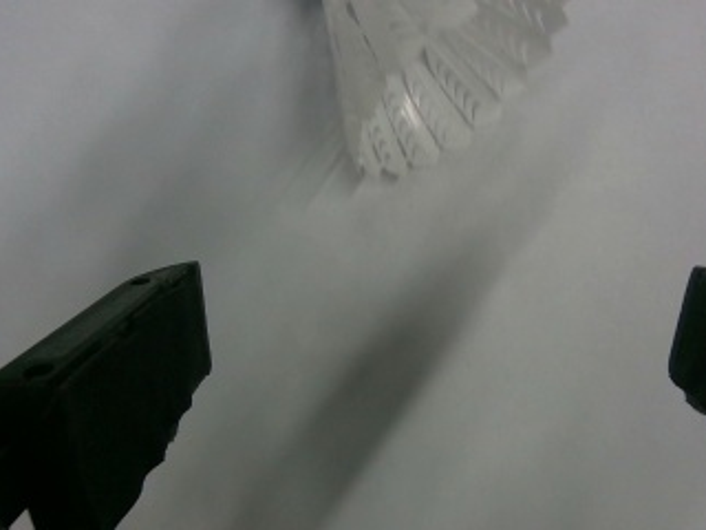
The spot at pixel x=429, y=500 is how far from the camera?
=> Approximately 15.3cm
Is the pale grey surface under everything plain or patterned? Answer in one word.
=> Plain
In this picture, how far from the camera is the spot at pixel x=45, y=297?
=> Approximately 14.9cm
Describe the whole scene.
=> A translucent whitish object with a flared, scalloped edge rests on a plain pale grey surface at the top of the view. Dark gripper fingers reach in from the left and right sides. Soft, blurry shadows stretch diagonally across the surface.
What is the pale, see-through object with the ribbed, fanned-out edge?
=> It looks like a plastic shuttlecock, only partly in view.
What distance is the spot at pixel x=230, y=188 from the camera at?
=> Approximately 14.9cm
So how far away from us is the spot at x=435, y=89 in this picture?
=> Approximately 14.9cm
